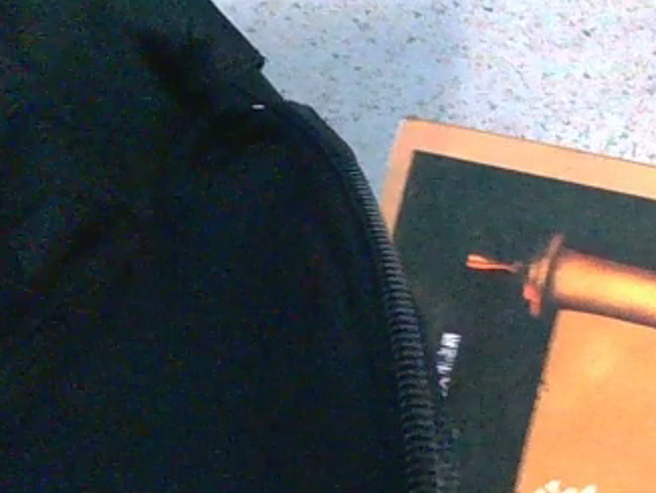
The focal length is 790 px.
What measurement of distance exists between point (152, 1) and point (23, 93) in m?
0.040

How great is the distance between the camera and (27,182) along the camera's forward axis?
0.667 ft

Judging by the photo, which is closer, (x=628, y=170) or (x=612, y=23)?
(x=628, y=170)

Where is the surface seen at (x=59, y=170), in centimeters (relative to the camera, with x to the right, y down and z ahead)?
(-6.6, -1.8, 20.6)

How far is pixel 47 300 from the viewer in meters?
0.205

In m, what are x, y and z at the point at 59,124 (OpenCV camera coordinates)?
(-0.066, -0.030, 0.206)

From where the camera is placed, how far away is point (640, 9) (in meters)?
0.420

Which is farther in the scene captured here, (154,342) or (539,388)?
(154,342)

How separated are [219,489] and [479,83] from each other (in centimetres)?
24.1

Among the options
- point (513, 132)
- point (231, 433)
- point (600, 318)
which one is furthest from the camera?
point (513, 132)

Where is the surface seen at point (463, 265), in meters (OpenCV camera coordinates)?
(0.028, 0.004, 0.158)

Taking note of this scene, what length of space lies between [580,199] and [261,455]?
3.68 inches

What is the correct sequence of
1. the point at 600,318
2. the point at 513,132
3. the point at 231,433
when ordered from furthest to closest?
the point at 513,132 > the point at 231,433 > the point at 600,318

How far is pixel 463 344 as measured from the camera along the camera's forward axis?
0.506ft

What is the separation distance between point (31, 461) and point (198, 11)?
122 millimetres

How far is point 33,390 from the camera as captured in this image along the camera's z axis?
202 mm

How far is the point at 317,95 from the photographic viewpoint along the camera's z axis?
331 millimetres

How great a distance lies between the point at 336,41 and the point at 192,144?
147mm

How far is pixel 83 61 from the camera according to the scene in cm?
20.6

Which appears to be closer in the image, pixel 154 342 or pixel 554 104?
pixel 154 342

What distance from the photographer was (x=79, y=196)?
0.207 metres

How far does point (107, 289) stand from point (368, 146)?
0.150m

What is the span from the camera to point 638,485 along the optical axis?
139 millimetres
